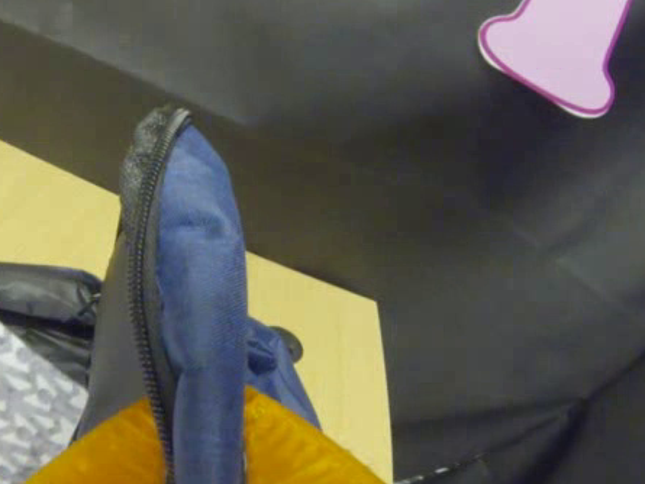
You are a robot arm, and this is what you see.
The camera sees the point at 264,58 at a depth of 43.3 centimetres.
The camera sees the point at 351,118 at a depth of 45.9 centimetres.
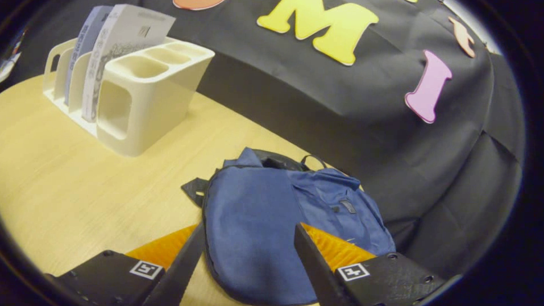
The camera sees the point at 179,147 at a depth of 33.3 centimetres.
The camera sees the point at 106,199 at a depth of 15.8 centimetres.
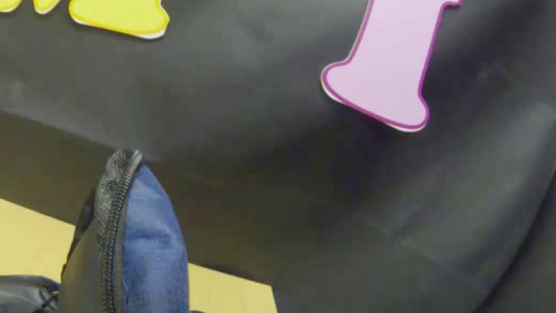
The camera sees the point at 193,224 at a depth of 50.9 centimetres.
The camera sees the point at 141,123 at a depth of 45.0 centimetres.
